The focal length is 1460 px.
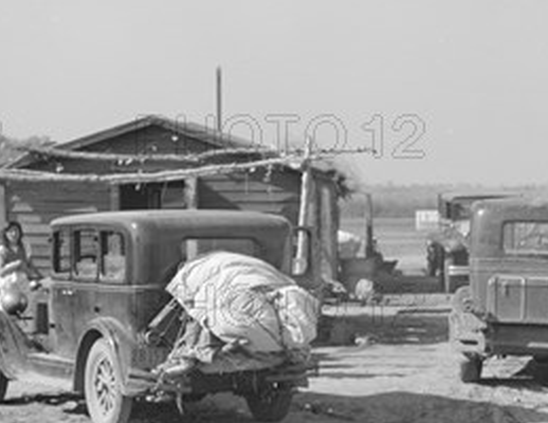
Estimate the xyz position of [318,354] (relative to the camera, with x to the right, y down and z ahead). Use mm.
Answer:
(615, 1980, 20219)

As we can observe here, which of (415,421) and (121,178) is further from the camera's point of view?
(121,178)

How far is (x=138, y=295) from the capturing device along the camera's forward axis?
1298 centimetres

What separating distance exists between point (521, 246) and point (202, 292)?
5230 mm

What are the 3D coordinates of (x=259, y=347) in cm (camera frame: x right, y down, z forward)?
(-13, 118, 1259)

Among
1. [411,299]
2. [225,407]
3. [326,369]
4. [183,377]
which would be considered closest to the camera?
[183,377]

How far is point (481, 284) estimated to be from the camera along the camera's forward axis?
1613 centimetres

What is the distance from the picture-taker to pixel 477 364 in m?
16.4

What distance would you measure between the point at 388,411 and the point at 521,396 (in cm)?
169

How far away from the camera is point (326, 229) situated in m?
28.7

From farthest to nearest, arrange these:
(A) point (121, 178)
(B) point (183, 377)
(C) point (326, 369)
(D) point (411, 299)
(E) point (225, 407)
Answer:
(D) point (411, 299) → (A) point (121, 178) → (C) point (326, 369) → (E) point (225, 407) → (B) point (183, 377)

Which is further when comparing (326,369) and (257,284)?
(326,369)

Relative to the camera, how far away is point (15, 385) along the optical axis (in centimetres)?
1646

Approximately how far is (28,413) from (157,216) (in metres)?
2.51

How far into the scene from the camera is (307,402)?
15090 millimetres

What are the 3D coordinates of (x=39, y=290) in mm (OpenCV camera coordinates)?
(-2428, 824, 15260)

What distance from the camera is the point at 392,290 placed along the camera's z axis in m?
33.5

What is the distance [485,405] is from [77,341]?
4161mm

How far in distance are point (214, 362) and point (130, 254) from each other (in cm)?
131

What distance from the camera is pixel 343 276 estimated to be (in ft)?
104

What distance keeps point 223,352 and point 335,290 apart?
1384 centimetres

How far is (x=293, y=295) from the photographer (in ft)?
41.4

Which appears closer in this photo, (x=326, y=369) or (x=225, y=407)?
(x=225, y=407)
